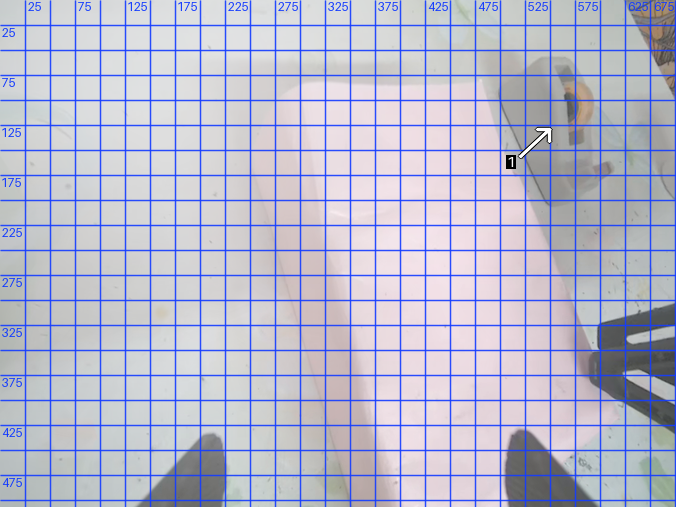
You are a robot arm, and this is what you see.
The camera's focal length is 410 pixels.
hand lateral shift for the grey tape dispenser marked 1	16 centimetres right
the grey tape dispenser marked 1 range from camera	35 centimetres
